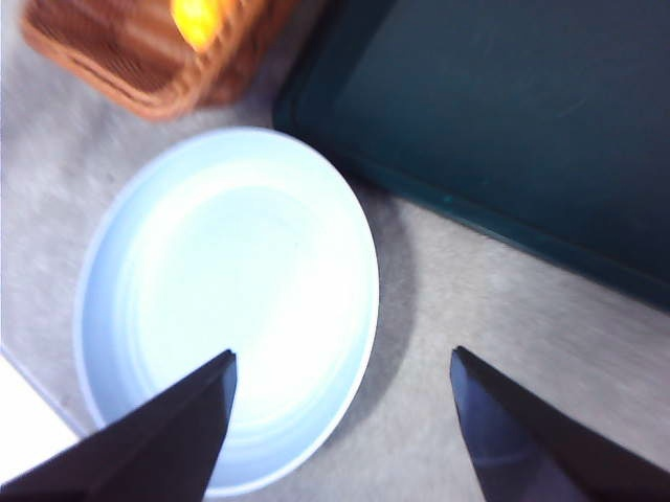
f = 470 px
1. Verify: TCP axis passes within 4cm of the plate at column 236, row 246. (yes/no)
no
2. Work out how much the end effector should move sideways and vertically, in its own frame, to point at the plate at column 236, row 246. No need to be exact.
The sideways and vertical offset from the gripper's axis to the plate at column 236, row 246 is 0.07m left and 0.03m down.
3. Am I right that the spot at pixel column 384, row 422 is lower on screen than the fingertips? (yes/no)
Yes.
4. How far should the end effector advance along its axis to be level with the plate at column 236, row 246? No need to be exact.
Ignoring sideways offset, the plate at column 236, row 246 is ahead of the fingertips along the tool axis by 0.17m.
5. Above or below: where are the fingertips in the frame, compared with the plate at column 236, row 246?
The fingertips appear below the plate at column 236, row 246 in the frame.
